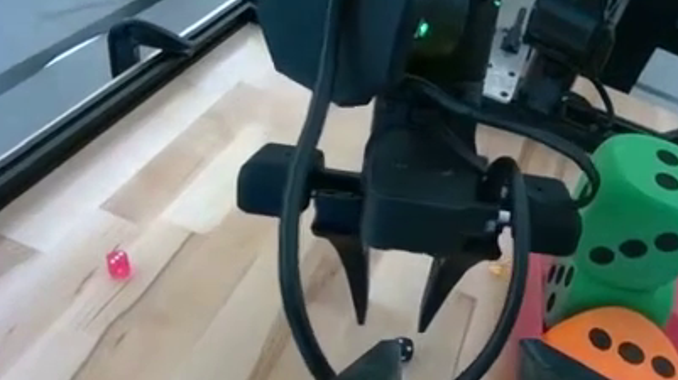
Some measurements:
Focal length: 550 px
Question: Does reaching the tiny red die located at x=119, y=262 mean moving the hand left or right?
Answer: Left.

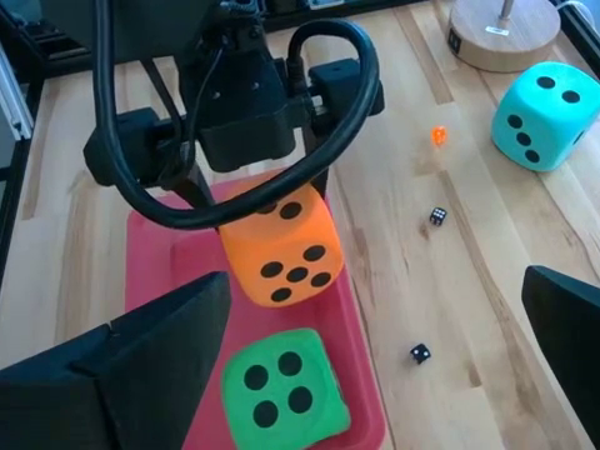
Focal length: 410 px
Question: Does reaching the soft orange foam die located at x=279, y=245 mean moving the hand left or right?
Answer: Left.

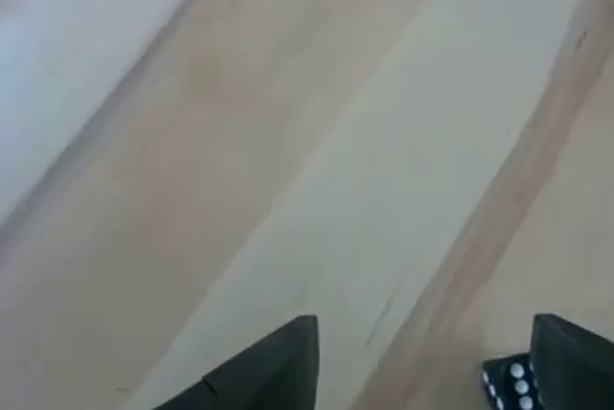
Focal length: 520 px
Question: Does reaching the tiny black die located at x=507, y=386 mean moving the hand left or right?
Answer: Right.

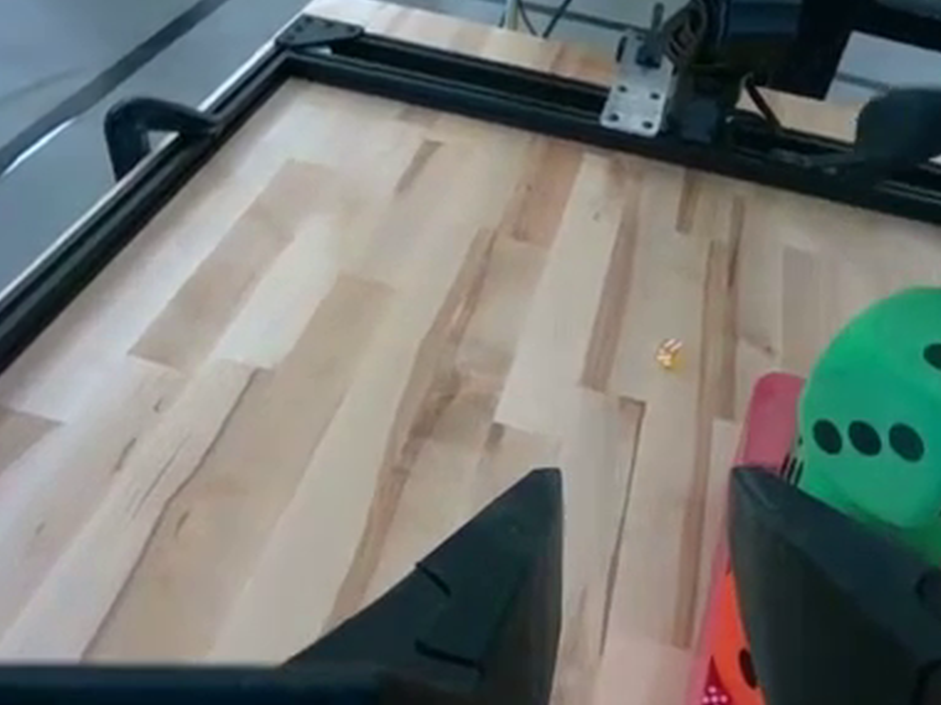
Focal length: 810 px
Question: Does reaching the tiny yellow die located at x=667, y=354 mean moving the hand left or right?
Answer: Right.

